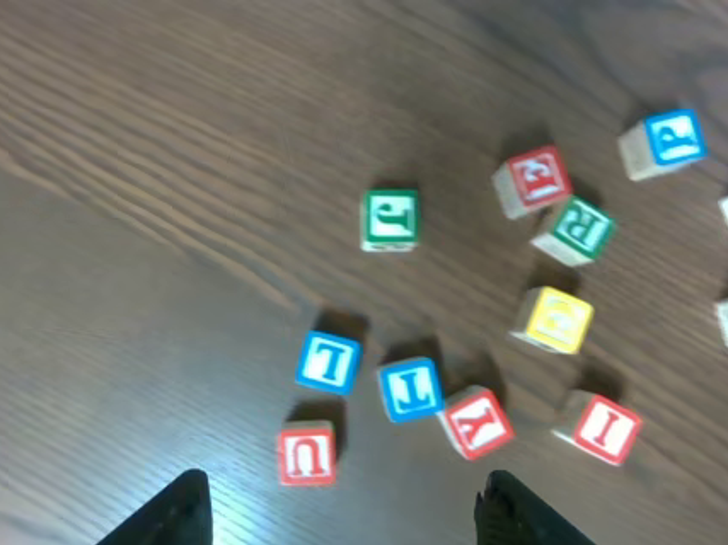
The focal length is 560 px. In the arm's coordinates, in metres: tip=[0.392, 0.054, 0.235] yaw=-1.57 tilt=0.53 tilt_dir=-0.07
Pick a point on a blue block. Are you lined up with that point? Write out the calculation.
Blue block: at (413, 401)
Spot straight below the gripper: (321, 392)
Gap right in the picture ≈ 0.051 m
Gap up in the picture ≈ -0.002 m
Picture right, in the arm's axes = (cos(yaw), sin(yaw)) = (cos(-1.57), sin(-1.57)) = (0.001, -1.000)
Picture up, in the arm's axes = (-sin(yaw), cos(yaw)) = (1.000, 0.001)
Move = gap right * picture right + gap up * picture up = 0.051 * (0.001, -1.000) + (-0.002) * (1.000, 0.001) = (-0.002, -0.051) m
Goal = tip + move = (0.392, 0.054) + (-0.002, -0.051) = (0.390, 0.003) m
Length of the move = sqrt((-0.002)^2 + (-0.051)^2) = 0.051 m
Lined up (within 0.02 m)? 0.051 >= 0.02, so no
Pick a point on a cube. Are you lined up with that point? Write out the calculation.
Cube: at (664, 145)
Spot straight below the gripper: (321, 392)
Gap right in the picture ≈ 0.197 m
Gap up in the picture ≈ 0.145 m
Picture right, in the arm's axes = (cos(yaw), sin(yaw)) = (cos(-1.57), sin(-1.57)) = (0.001, -1.000)
Picture up, in the arm's axes = (-sin(yaw), cos(yaw)) = (1.000, 0.001)
Move = gap right * picture right + gap up * picture up = 0.197 * (0.001, -1.000) + 0.145 * (1.000, 0.001) = (0.145, -0.197) m
Goal = tip + move = (0.392, 0.054) + (0.145, -0.197) = (0.537, -0.143) m
Length of the move = sqrt(0.145^2 + (-0.197)^2) = 0.245 m
Lined up (within 0.02 m)? 0.245 >= 0.02, so no
